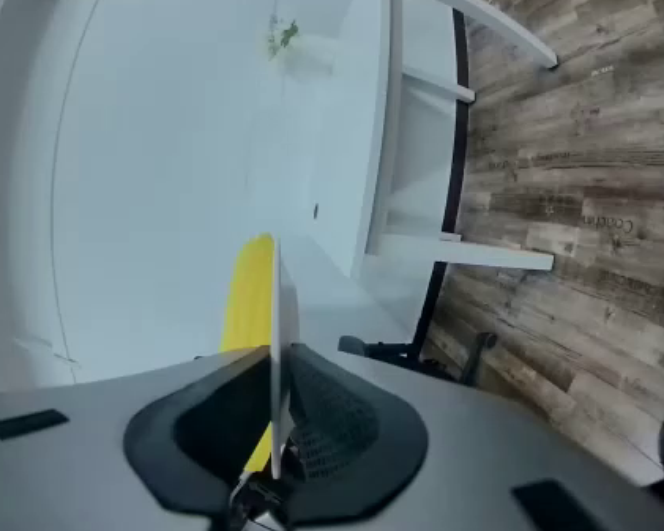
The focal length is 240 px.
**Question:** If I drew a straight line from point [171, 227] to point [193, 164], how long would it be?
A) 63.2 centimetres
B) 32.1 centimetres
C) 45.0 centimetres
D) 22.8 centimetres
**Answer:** B)

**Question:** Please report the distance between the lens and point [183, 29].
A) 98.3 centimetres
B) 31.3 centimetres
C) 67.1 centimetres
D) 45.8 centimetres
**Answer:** C)

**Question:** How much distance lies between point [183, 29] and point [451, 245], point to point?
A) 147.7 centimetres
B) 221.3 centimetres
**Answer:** A)

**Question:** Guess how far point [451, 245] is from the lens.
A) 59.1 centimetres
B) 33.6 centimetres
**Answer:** A)

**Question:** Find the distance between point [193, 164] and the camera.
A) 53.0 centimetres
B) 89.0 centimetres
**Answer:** B)

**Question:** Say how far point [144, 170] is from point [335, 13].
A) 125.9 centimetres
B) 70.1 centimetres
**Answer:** A)

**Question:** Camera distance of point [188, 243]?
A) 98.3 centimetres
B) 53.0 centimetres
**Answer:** A)

